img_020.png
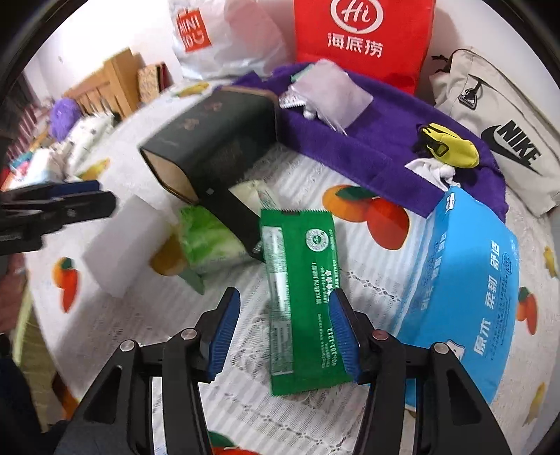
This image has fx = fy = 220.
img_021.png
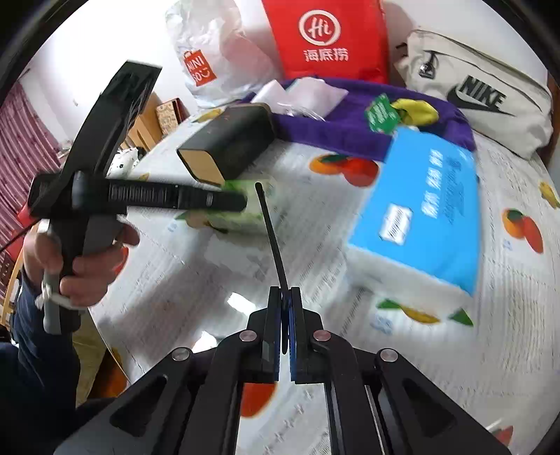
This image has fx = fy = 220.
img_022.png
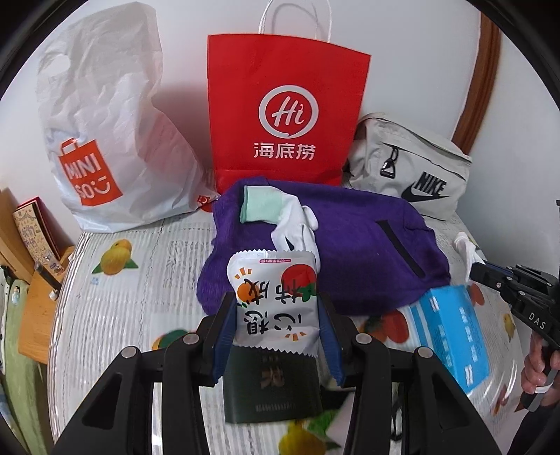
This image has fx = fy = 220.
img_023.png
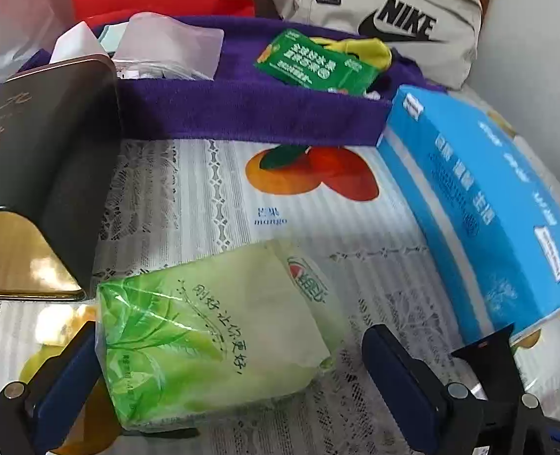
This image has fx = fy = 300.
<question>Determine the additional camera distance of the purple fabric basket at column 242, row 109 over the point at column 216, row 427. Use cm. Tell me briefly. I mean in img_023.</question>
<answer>About 8.6 cm.</answer>
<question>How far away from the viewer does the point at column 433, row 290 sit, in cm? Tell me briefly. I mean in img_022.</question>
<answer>21.9 cm.</answer>
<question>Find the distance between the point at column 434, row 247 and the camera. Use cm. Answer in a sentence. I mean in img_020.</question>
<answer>It's 12.3 cm away.</answer>
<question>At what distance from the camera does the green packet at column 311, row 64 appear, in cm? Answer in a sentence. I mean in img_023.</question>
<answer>I'd estimate 22.2 cm.</answer>
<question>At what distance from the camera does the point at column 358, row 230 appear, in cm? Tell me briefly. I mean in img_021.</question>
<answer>Approximately 12.3 cm.</answer>
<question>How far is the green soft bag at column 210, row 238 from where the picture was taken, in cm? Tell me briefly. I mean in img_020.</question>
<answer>14.7 cm, roughly.</answer>
